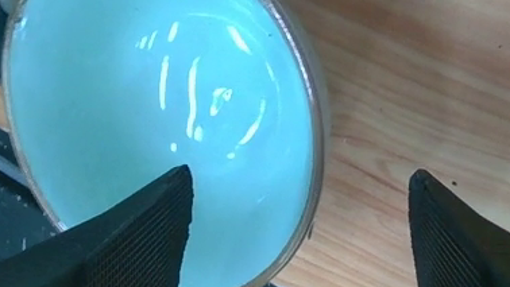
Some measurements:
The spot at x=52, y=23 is 5.7 centimeters above the table.
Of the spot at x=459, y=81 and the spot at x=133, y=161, the spot at x=459, y=81 is lower.
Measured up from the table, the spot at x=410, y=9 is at 0.0 centimeters.
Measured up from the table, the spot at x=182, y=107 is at 3.0 centimeters.
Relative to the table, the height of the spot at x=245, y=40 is 2.9 centimeters.
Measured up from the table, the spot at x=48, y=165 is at 6.1 centimeters.
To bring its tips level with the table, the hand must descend 7.0 centimeters.
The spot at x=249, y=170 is 3.6 centimeters above the table.
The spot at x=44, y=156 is 6.1 centimeters above the table.
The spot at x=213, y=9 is 3.4 centimeters above the table.
